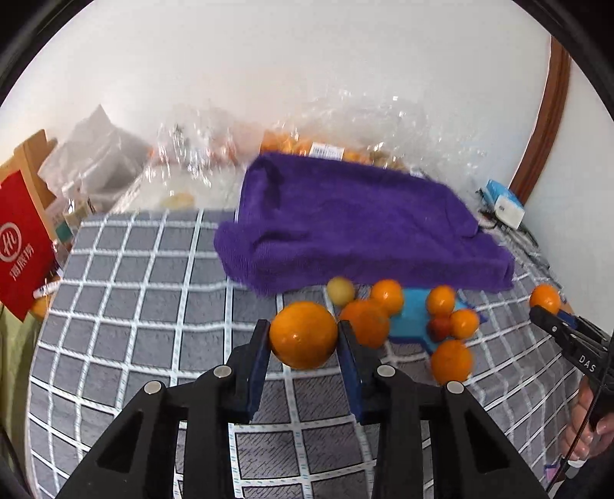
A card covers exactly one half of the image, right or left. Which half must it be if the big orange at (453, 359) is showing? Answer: left
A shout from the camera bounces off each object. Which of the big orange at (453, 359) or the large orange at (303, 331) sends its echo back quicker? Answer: the large orange
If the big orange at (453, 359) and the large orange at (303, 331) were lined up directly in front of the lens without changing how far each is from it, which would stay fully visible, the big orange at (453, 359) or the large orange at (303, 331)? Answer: the large orange
